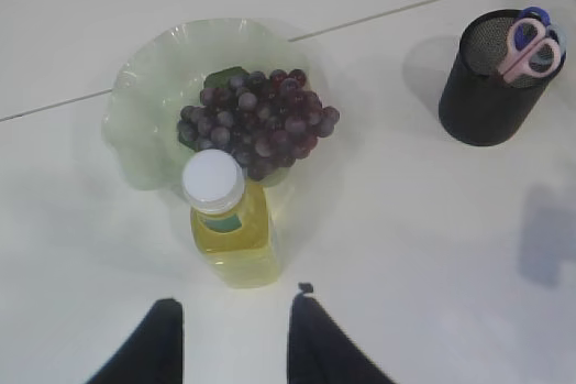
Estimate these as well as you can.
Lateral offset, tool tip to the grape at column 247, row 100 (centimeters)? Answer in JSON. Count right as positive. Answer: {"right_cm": 1.7}
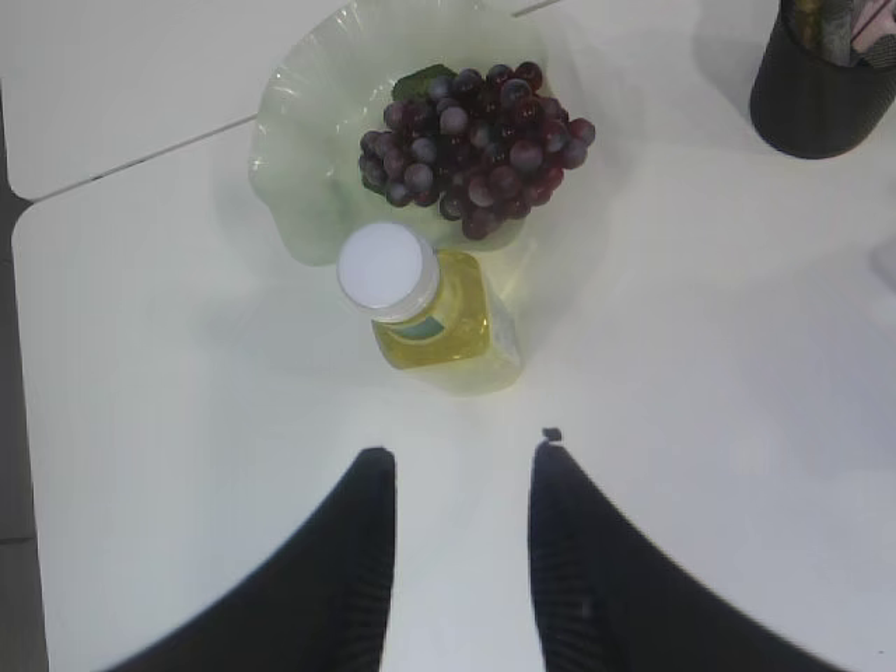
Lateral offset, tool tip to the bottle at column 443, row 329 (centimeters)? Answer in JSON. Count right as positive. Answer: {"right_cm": -0.7}
